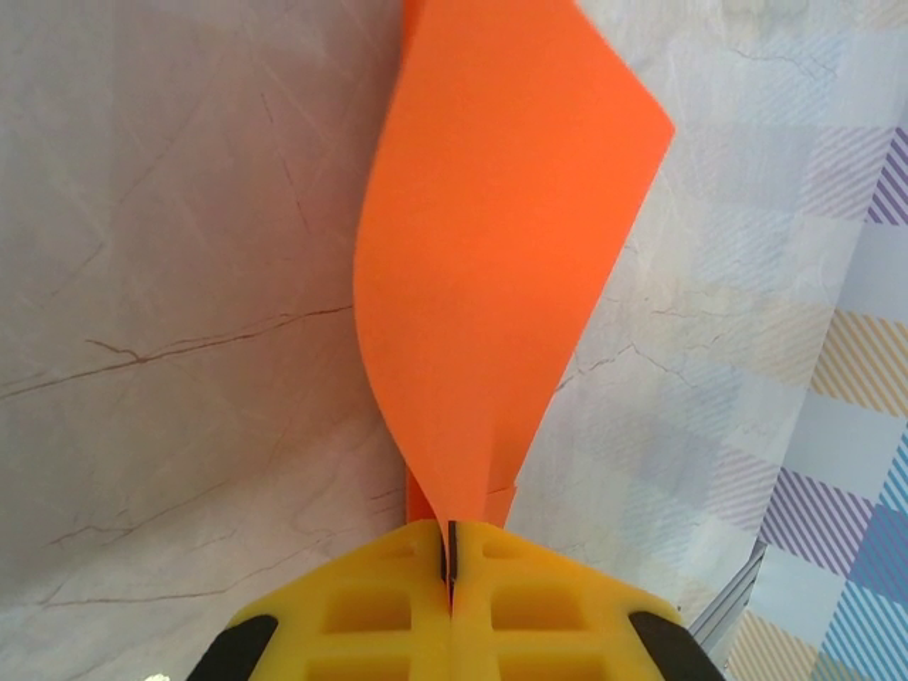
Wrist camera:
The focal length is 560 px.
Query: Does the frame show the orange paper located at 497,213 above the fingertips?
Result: yes
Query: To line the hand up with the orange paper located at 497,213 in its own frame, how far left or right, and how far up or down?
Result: right by 1.1 cm, then up by 4.2 cm
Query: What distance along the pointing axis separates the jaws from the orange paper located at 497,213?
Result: approx. 6.2 cm
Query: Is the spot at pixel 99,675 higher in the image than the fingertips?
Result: no
